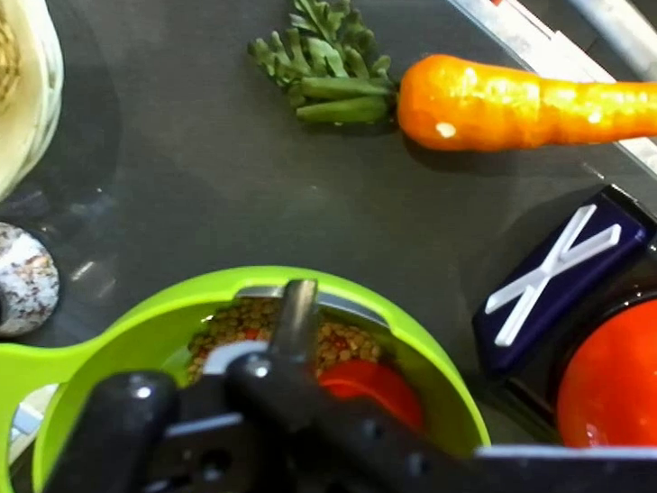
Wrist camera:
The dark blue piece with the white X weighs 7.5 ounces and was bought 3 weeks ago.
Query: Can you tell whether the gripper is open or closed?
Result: Not clearly, because the dark gripper parts at the bottom of the photo run out of view.
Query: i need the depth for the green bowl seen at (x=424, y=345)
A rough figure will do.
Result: Approx. 255 millimeters.
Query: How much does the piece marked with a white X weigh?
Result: 7.5 ounces
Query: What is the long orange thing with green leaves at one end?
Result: A carrot, possibly a toy one
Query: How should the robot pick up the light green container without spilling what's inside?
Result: Keep it level and lift slowly
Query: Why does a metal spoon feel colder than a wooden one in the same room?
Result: Metal conducts heat away from your hand faster than wood does.
